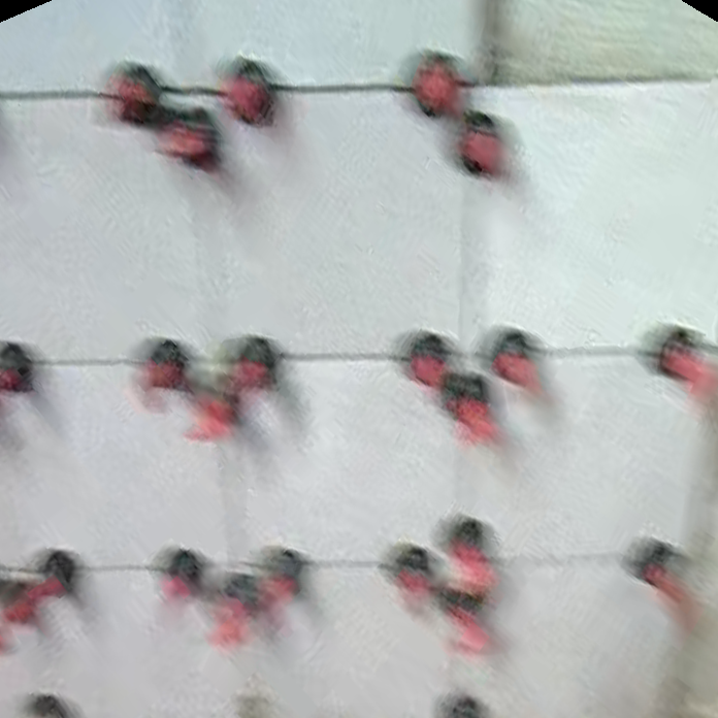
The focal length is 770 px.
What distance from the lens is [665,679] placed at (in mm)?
552

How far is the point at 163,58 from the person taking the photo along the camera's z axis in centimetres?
36.7

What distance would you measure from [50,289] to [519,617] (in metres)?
0.418

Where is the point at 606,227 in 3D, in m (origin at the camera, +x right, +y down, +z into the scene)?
(0.140, -0.074, 0.434)

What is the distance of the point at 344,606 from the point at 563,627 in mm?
148

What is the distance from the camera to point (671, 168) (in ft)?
1.405

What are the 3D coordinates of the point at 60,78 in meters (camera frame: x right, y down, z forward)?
(-0.198, -0.186, 0.510)

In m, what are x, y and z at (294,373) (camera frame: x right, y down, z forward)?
(-0.039, 0.009, 0.461)

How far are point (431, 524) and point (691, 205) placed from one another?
0.811ft

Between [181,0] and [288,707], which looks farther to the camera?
[288,707]

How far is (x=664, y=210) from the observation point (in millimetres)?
433

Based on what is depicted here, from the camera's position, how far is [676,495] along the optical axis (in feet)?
1.605

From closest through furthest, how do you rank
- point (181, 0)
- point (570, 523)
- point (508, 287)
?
point (181, 0) < point (508, 287) < point (570, 523)

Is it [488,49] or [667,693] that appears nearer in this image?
[488,49]

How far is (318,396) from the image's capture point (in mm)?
470

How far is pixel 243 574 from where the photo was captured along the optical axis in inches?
19.93

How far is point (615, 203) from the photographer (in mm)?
431

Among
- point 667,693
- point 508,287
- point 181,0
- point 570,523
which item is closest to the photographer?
point 181,0

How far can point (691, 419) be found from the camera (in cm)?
47.0

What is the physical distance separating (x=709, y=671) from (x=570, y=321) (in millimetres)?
300

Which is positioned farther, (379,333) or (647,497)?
(379,333)

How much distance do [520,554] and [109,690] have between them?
31.2 cm

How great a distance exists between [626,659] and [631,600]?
0.173 ft
